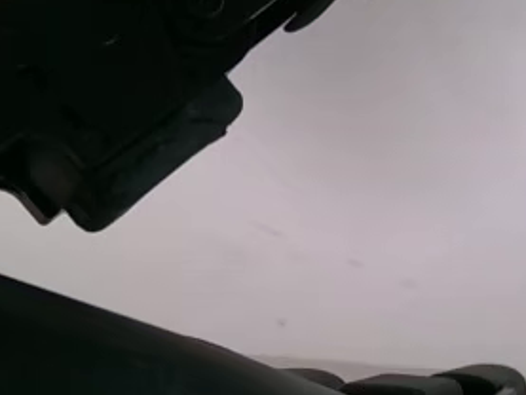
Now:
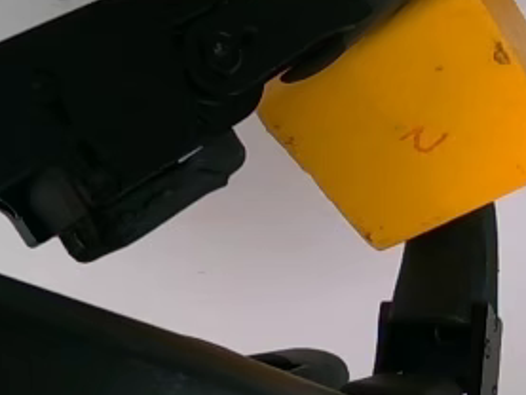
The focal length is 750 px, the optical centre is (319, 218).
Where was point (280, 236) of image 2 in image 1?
[494, 150]
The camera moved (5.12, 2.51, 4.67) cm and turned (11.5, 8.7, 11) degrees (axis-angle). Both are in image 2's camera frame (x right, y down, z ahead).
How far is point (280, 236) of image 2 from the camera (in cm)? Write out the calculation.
In image 1: (494, 150)
Lens distortion: small
Corrected for the turn = (494, 150) rotated by (-11.5, -8.7, -11) degrees = (376, 280)
Disparity in x = 376 - 280 = 96 px
Pixels from centre = 376 - 319 = 57 px
Depth = (focal length * move right - pixels from centre * move ahead) / disparity = (750 * 5.12 - 57 * 4.67) / 96 = (3840 - 266.19) / 96 = 3573.81 / 96 = 37.2 cm
